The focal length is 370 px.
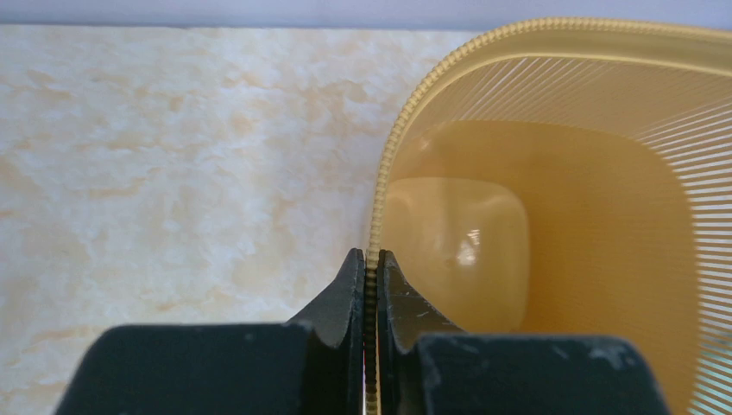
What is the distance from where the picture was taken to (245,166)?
417 mm

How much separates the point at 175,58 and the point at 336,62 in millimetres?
181

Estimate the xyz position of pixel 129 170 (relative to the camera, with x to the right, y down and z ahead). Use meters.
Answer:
(-0.260, -0.039, 0.396)

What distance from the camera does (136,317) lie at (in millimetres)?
383

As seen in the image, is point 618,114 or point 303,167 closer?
point 618,114

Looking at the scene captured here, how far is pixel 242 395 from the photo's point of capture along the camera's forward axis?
0.030 metres

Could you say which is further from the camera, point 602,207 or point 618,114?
point 602,207

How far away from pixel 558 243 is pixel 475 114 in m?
0.126

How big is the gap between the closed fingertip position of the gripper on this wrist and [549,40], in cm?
11.6

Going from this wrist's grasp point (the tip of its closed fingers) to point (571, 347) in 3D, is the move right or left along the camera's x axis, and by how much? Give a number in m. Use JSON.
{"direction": "right", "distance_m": 0.018}

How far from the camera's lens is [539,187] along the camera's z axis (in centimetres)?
27.6

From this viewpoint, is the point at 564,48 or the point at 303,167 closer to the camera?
the point at 564,48

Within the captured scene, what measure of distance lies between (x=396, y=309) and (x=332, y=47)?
0.424 meters

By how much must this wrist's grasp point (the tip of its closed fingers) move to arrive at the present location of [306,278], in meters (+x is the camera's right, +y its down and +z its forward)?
(-0.073, 0.060, 0.267)

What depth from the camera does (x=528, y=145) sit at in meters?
0.246

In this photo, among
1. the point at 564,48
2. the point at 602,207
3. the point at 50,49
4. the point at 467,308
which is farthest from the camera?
the point at 50,49

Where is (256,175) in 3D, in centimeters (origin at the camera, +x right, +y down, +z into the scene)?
(-12.9, -3.6, 41.8)

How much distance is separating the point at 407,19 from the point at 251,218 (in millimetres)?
303

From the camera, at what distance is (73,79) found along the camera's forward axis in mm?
396

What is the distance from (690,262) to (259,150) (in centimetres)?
38.5

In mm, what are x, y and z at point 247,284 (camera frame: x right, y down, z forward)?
(-136, 83, 405)

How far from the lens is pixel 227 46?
0.426m

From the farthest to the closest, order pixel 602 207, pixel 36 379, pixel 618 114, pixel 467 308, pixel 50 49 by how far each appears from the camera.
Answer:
pixel 50 49 > pixel 36 379 > pixel 467 308 > pixel 602 207 > pixel 618 114

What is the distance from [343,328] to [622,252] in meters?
0.229

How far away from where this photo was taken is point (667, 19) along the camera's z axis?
0.507 m

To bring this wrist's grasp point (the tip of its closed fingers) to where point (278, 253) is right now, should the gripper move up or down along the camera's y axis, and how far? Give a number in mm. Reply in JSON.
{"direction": "down", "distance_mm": 32}

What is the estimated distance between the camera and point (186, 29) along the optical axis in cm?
42.0
